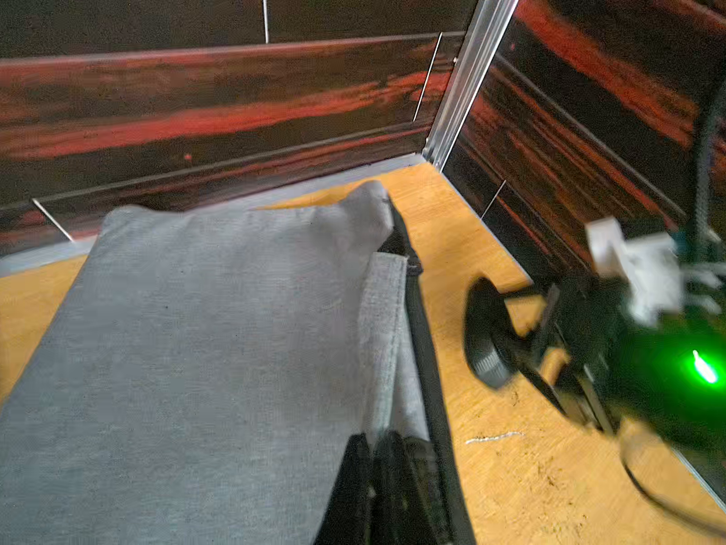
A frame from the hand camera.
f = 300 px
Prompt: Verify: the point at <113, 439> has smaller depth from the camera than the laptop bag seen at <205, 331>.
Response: Yep

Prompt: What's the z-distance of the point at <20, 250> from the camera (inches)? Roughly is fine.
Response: 12

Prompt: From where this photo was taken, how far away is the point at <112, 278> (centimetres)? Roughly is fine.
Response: 25

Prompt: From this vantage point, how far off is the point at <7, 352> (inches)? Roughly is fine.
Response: 10

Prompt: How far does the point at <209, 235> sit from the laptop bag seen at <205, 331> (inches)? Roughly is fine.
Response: 4

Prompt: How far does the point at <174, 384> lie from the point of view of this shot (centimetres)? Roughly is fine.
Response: 21

